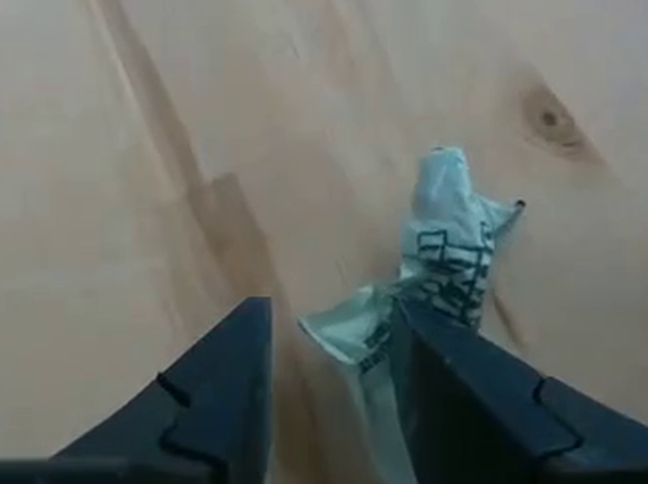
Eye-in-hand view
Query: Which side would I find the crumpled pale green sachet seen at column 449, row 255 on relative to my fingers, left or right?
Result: I'm going with right.
